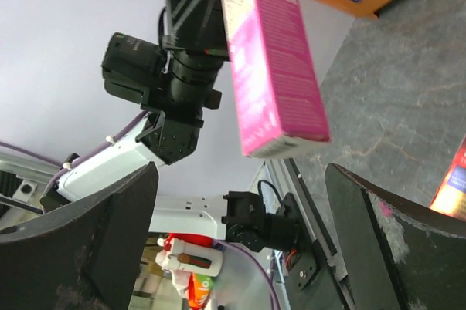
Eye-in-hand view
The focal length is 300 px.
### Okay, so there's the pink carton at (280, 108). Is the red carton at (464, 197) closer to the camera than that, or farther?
farther

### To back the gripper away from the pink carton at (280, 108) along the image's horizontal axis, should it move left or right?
left

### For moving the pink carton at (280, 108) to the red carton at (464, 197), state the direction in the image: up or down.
down

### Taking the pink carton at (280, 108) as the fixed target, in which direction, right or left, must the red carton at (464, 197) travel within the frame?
left

